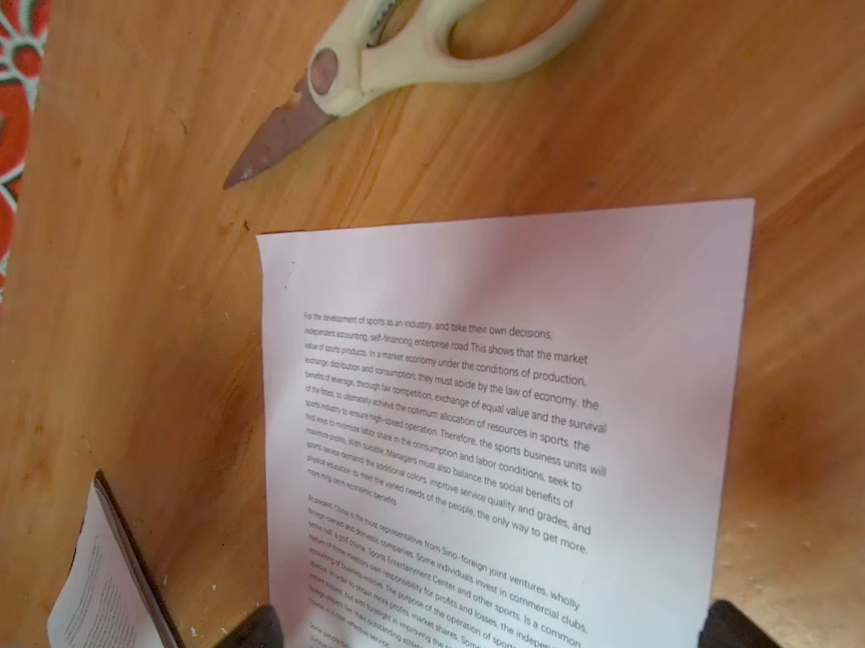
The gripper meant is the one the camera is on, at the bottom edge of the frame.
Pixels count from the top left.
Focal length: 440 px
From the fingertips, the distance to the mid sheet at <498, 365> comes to 8.0 centimeters.
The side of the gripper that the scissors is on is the left.
